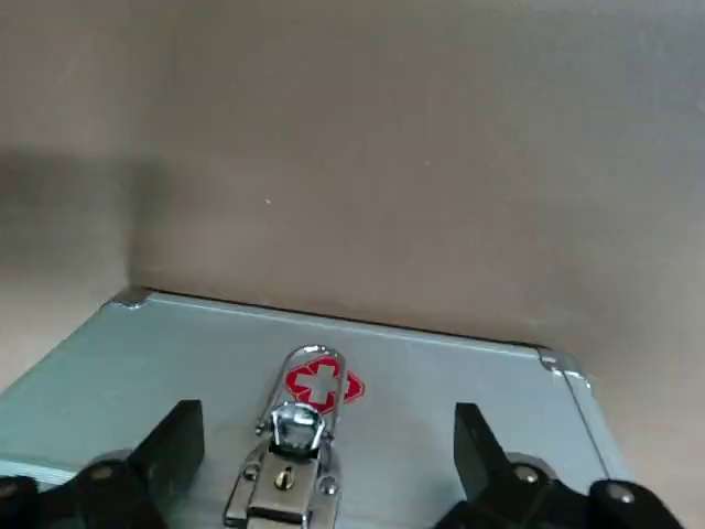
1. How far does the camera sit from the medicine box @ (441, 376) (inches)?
7.6 in.
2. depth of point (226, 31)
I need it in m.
0.171 m.
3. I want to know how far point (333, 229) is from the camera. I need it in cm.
20.7 cm.
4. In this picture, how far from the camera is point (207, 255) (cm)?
22.3 cm.
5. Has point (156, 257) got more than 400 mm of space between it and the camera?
No.
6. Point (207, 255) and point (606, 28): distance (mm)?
199 mm.
